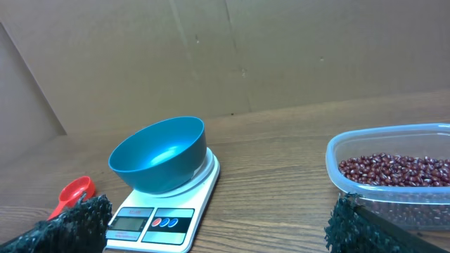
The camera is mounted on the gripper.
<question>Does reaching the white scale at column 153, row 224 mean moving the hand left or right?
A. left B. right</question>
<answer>A</answer>
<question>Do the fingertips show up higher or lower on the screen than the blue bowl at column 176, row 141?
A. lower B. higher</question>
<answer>A</answer>
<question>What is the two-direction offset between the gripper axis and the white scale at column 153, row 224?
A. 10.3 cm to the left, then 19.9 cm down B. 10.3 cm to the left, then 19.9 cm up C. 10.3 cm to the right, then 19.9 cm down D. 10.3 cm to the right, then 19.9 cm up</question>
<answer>A</answer>
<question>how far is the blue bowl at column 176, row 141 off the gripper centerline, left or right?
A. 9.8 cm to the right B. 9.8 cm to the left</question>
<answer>B</answer>
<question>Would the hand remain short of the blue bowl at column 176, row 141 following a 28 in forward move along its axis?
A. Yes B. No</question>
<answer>B</answer>
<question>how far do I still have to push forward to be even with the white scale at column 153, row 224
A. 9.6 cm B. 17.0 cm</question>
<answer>B</answer>
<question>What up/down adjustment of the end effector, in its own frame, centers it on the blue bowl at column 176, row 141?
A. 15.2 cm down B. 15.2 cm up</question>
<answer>A</answer>
